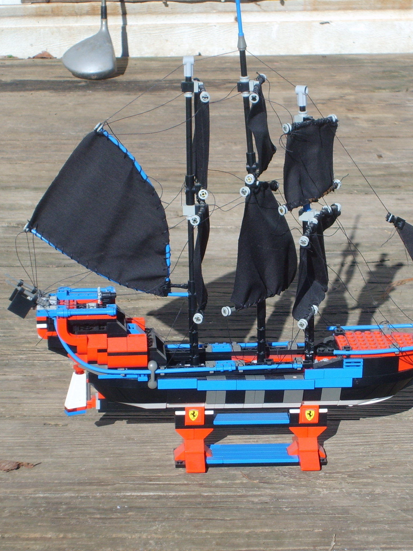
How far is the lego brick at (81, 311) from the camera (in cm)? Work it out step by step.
Opposite edges: (36, 312), (117, 310)
Real size ≈ 6.5 cm
Size in pixels = √((117 - 36)² + (312 - 310)²) = 81 px
Focal length ≈ 1710 px
Depth = focal length × real size / size in pixels = 1710 × 6.5 / 81 = 137.2 cm
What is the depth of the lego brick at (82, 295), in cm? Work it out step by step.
Opposite edges: (56, 296), (116, 295)
Real size ≈ 5.0 cm
Size in pixels = √((116 - 56)² + (296 - 295)²) = 60 px
Depth = focal length × real size / size in pixels = 1710 × 5.0 / 60 = 142.5 cm
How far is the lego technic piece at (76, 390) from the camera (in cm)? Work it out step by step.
Opposite edges: (74, 370), (71, 415)
Real size ≈ 3.8 cm
Size in pixels = √((74 - 71)² + (415 - 370)²) = 45 px
Depth = focal length × real size / size in pixels = 1710 × 3.8 / 45 = 144.4 cm
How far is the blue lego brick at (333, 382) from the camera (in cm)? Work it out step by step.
Opposite edges: (314, 383), (352, 382)
Real size ≈ 3.1 cm
Size in pixels = √((352 - 314)² + (383 - 382)²) = 38 px
Depth = focal length × real size / size in pixels = 1710 × 3.1 / 38 = 139.5 cm
